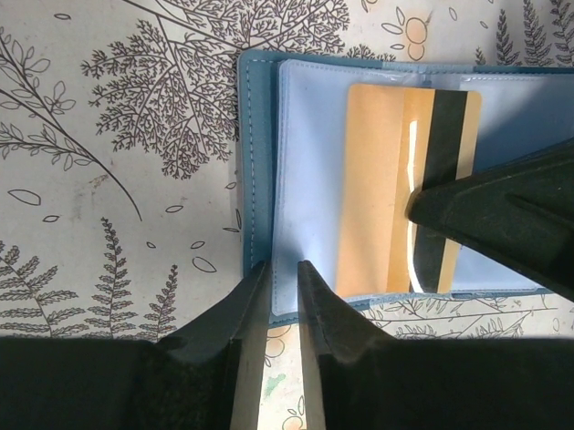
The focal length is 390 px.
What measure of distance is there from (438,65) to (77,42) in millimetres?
135

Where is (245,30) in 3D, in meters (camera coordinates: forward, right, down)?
(0.132, -0.014, -0.062)

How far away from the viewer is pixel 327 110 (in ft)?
0.472

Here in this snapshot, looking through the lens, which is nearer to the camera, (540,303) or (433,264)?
(433,264)

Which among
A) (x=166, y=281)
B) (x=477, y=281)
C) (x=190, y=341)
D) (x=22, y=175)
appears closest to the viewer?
(x=190, y=341)

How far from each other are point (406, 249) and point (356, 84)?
7.1 centimetres

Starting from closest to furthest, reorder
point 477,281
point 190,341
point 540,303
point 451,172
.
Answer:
point 190,341 < point 451,172 < point 477,281 < point 540,303

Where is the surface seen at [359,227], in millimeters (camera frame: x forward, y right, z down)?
(159, 29, 5)

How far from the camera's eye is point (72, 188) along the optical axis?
0.121 metres

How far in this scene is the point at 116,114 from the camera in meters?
0.122

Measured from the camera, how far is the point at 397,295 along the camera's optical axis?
181 millimetres

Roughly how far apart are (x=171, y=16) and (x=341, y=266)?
0.108 metres

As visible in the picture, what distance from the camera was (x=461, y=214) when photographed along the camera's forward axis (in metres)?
0.154

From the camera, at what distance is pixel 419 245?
0.549 feet

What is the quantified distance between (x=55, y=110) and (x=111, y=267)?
52 mm

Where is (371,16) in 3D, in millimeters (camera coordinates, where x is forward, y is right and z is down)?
(149, 32, -75)

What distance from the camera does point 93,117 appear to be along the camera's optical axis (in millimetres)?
120

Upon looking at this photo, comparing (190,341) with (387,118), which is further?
(387,118)

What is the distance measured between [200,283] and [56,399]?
11.5 centimetres

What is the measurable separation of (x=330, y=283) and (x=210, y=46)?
99mm

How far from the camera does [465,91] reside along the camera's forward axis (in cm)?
15.5

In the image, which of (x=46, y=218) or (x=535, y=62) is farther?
(x=535, y=62)

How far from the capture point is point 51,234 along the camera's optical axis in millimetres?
122
